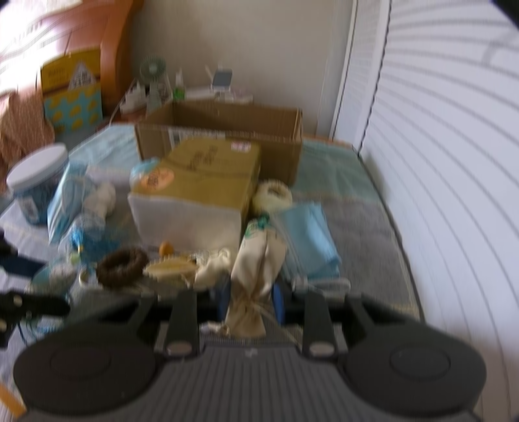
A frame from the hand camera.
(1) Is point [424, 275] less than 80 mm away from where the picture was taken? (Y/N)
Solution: N.
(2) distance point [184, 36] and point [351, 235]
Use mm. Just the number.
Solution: 1013
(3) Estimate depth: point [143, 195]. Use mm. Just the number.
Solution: 177
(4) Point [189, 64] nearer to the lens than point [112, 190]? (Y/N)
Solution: N.
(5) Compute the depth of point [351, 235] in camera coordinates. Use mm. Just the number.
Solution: 234
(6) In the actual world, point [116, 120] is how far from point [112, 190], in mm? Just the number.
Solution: 641
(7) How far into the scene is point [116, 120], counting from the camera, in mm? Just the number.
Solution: 694
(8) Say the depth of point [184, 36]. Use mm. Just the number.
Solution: 752
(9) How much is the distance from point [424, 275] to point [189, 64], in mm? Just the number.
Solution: 1056
